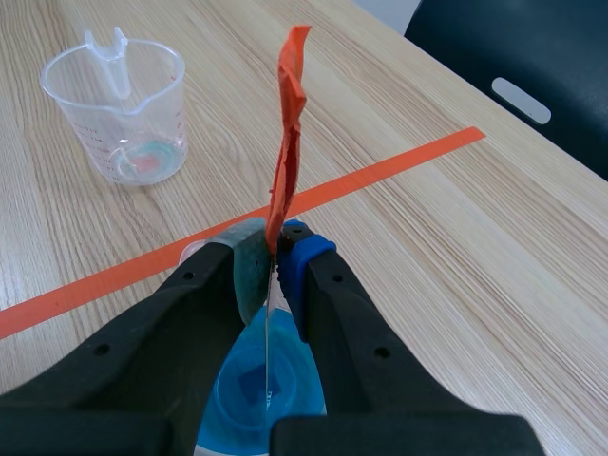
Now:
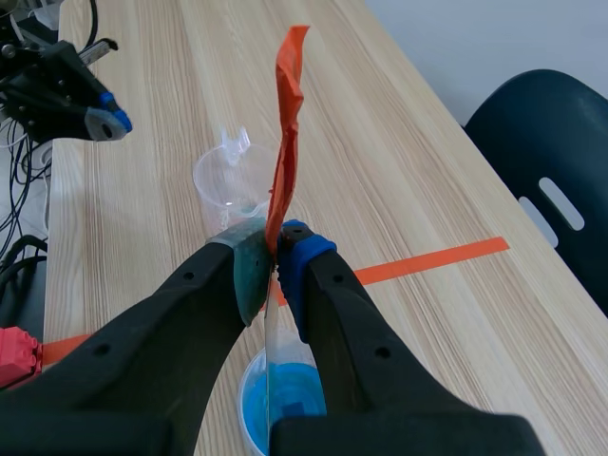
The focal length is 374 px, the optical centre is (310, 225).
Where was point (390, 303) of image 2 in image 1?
[363, 218]
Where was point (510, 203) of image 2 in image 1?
[474, 95]
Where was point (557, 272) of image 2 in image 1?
[546, 152]
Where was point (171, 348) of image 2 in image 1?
on the gripper
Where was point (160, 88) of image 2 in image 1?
[16, 36]
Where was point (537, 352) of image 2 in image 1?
[554, 239]
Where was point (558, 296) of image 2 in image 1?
[556, 176]
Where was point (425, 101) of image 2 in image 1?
[351, 13]
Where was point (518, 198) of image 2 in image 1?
hidden
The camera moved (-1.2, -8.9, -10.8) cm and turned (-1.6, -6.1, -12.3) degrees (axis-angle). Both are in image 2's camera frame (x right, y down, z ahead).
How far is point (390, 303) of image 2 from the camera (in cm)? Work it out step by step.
Same point in image 1: (363, 218)
Lens distortion: small
Without the rotation = (363, 218) rotated by (1.6, 6.1, 12.3) degrees = (406, 223)
Parallax in y = 223 − 303 = -80 px
Pixels from centre = 223 − 225 = -2 px
Depth = (focal length × move down − pixels from centre × move ahead) / parallax = (374 × (-8.9) − (-2) × (-10.8)) / (-80) = (-3328.6 − 21.6) / (-80) = -3350.2 / (-80) = 41.9 cm
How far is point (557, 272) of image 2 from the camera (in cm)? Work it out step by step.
Same point in image 1: (546, 152)
Lens distortion: small
Without the rotation = (546, 152) rotated by (1.6, 6.1, 12.3) degrees = (619, 196)
Parallax in y = 196 − 272 = -76 px
Pixels from centre = 196 − 225 = -29 px
Depth = (focal length × move down − pixels from centre × move ahead) / parallax = (374 × (-8.9) − (-29) × (-10.8)) / (-76) = (-3328.6 − 313.2) / (-76) = -3641.8 / (-76) = 47.9 cm
